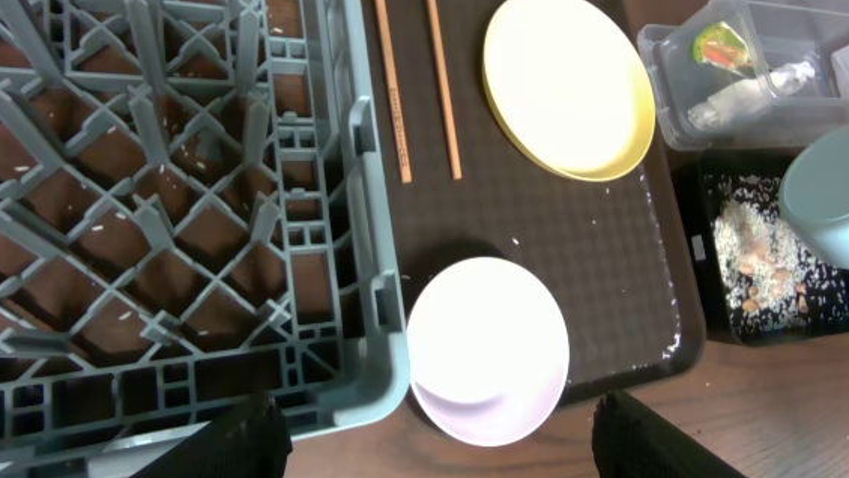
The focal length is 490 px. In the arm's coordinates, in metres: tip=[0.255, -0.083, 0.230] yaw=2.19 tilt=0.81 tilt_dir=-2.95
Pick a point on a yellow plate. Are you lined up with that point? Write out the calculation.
Yellow plate: at (568, 89)
Where the gripper would land if lowered straight down: (282, 387)
Error right in the picture: about 0.228 m
Error up in the picture: about 0.260 m
Picture right, in the arm's axes = (cos(yaw), sin(yaw)) = (cos(2.19), sin(2.19)) = (-0.580, 0.814)
Picture up, in the arm's axes = (-sin(yaw), cos(yaw)) = (-0.814, -0.580)
Move = error right * picture right + error up * picture up = 0.228 * (-0.580, 0.814) + 0.260 * (-0.814, -0.580) = (-0.344, 0.035) m
Target = tip + move = (0.255, -0.083) + (-0.344, 0.035) = (-0.089, -0.048) m
Length of the move = sqrt((-0.344)^2 + 0.035^2) = 0.346 m
Lined up (within 0.02 m)? 0.346 >= 0.02, so no
